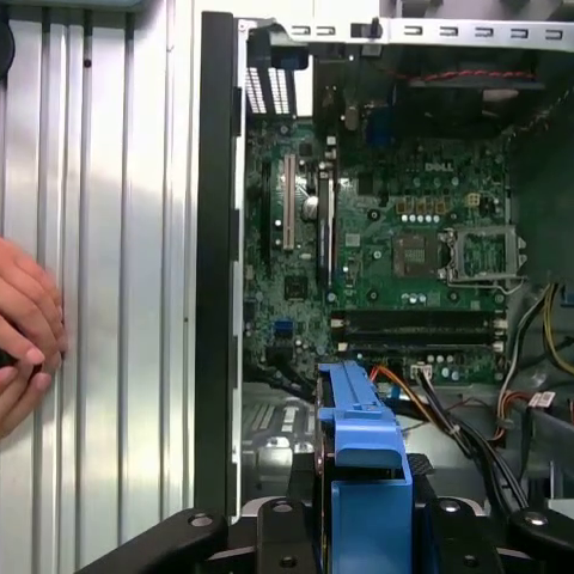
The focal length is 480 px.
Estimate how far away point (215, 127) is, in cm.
28.2
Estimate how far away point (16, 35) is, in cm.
45.8
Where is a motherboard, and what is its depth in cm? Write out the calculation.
Position in the image: (380, 254)
Endpoints: (374, 364), (385, 148)
Apparent size = √((385 - 374)² + (364 - 148)²) = 216 px
Actual size ≈ 20.2 cm
Distance = focal length · actual size / apparent size = 480 · 20.2 / 216 = 44.9 cm
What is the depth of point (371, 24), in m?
0.289
